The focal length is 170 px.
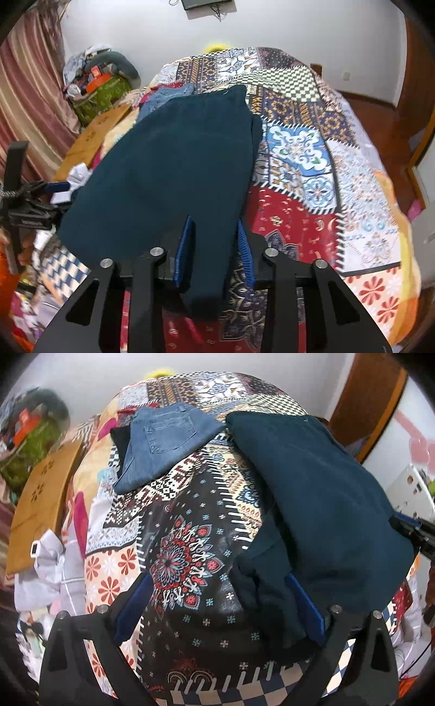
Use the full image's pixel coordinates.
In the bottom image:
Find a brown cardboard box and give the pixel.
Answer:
[41, 505]

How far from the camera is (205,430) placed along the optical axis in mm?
290

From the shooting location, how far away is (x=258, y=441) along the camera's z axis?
18.7 cm

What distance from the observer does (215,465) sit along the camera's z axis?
224 millimetres

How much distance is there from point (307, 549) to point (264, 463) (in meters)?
0.105

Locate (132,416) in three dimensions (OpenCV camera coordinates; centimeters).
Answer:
(-28.8, -37.5, 40.8)

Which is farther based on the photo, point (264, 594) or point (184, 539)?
point (184, 539)

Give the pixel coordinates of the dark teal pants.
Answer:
[326, 494]

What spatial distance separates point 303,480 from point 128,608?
0.176 m

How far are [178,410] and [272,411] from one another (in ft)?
0.888

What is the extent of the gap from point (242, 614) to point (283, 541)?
0.066 meters

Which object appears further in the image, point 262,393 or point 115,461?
point 262,393

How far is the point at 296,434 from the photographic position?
0.655 ft

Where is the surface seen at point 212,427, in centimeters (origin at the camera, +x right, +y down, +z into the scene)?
(-1.2, -19.8, 28.5)

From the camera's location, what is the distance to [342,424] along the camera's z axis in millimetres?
1397

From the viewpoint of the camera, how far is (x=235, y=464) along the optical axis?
0.227 meters

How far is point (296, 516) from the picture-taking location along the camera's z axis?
13.1 centimetres

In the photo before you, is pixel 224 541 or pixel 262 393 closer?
pixel 224 541

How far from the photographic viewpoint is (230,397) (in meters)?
0.474
